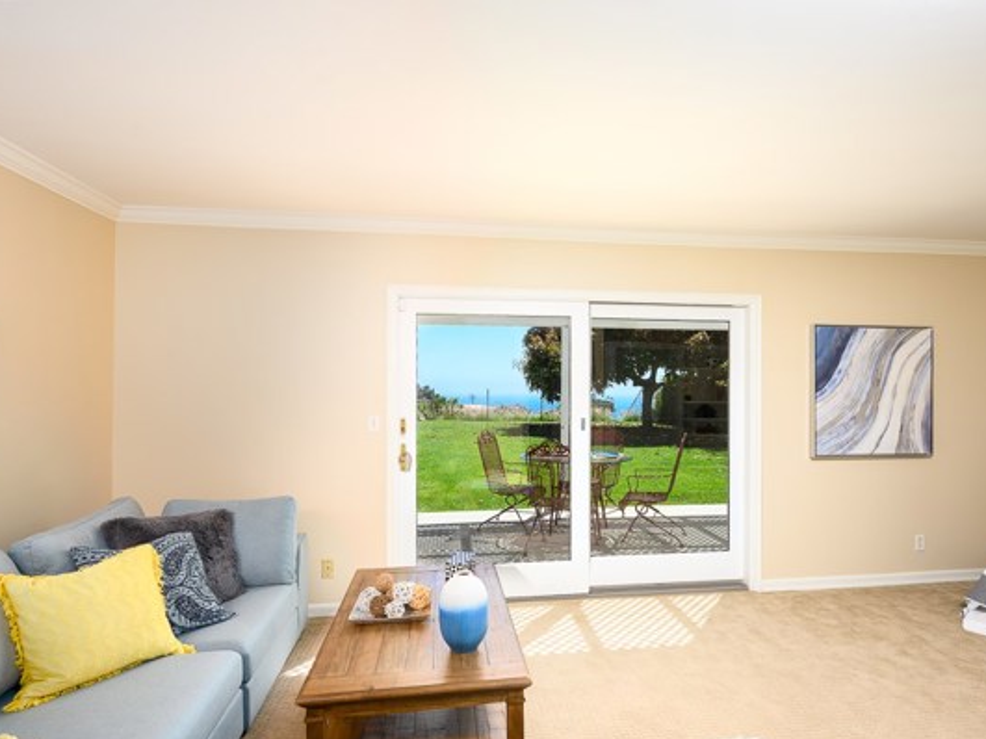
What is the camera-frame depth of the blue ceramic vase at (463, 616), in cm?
213.3
